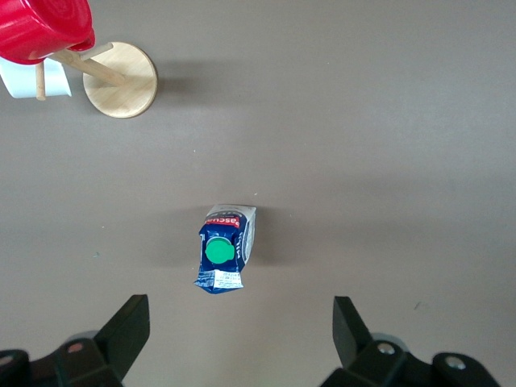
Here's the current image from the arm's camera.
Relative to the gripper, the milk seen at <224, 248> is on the left.
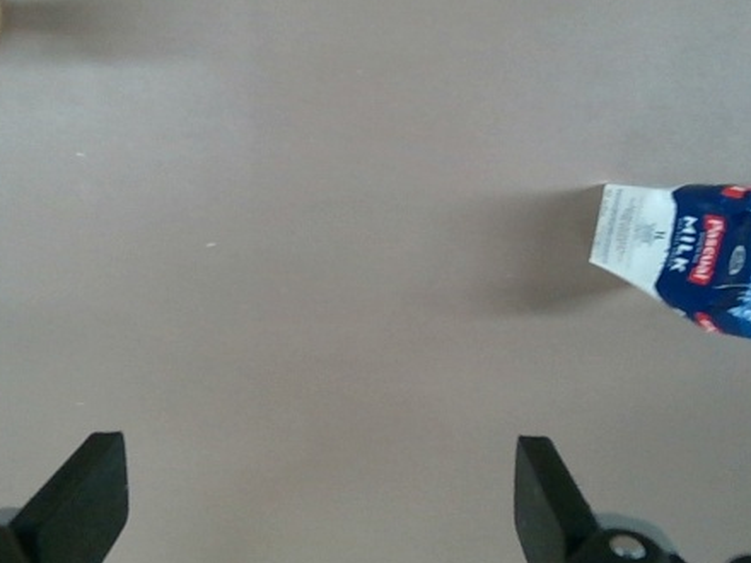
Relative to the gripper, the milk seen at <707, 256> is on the right.
